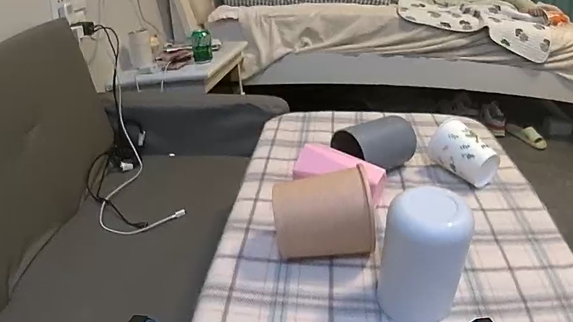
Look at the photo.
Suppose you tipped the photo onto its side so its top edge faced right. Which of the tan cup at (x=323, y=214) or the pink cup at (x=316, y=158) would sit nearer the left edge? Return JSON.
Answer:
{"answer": "the tan cup"}
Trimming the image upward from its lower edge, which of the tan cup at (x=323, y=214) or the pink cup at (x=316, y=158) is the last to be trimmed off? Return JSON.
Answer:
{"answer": "the pink cup"}
